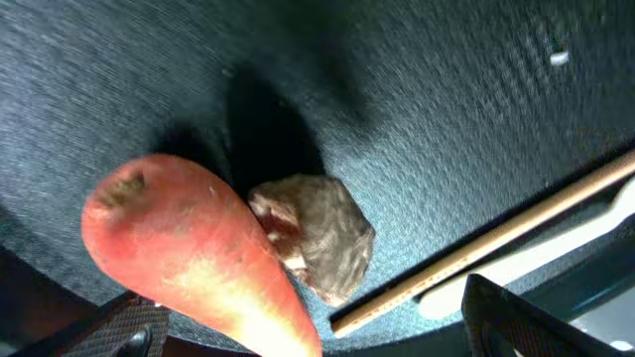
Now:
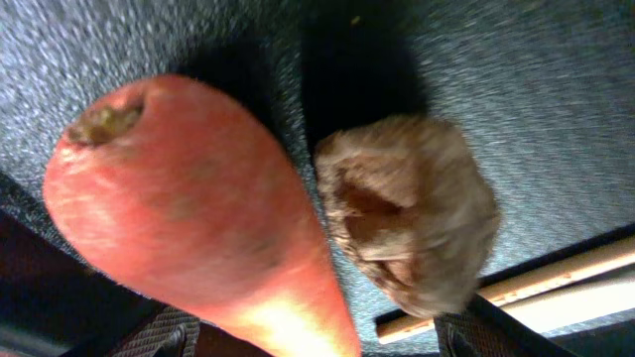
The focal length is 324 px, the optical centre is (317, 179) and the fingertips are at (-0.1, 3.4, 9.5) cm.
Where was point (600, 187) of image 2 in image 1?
[465, 193]
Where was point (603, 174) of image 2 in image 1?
[461, 184]
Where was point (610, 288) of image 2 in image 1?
[496, 265]
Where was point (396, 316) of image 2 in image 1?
[346, 313]
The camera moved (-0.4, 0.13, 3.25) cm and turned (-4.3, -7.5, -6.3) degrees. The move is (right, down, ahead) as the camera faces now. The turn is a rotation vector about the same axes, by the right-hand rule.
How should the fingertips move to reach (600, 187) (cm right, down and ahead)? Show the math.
Match in image 1: (465, 193)
Lens distortion: small
With the camera's turn undone = (465, 193) rotated by (4.3, 7.5, 6.3) degrees = (518, 189)
Shift in x = 518 - 600 = -82 px
Pixels from centre = 518 - 317 = 201 px
Depth = (focal length × move right - pixels from centre × move ahead) / shift = (324 × (-0.4) - 201 × 3.25) / (-82) = (-129.6 - 653.25) / (-82) = -782.85 / (-82) = 9.5 cm
Right of the camera ≈ 8.5 cm
Down from the camera ≈ 0.2 cm
Offset = (right, down, depth) - fingertips = (8.5, 0.2, 9.5) - (-0.1, 3.4, 9.5) = (8.6, -3.2, 0.0) cm
Would the fingertips close on that exact spot? no
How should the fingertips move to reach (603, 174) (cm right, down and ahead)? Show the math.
Match in image 1: (461, 184)
Lens distortion: small
With the camera's turn undone = (461, 184) rotated by (4.3, 7.5, 6.3) degrees = (515, 179)
Shift in x = 515 - 603 = -88 px
Pixels from centre = 515 - 317 = 198 px
Depth = (focal length × move right - pixels from centre × move ahead) / shift = (324 × (-0.4) - 198 × 3.25) / (-88) = (-129.6 - 643.5) / (-88) = -773.1 / (-88) = 8.8 cm
Right of the camera = (x - centre x) × depth / focal length = (603 - 317) × 8.8 / 324 = 7.8 cm
Down from the camera = (y - centre y) × depth / focal length = (174 - 179) × 8.8 / 324 = -0.1 cm
Offset = (right, down, depth) - fingertips = (7.8, -0.1, 8.8) - (-0.1, 3.4, 9.5) = (7.9, -3.5, -0.7) cm
Would the fingertips close on that exact spot? no
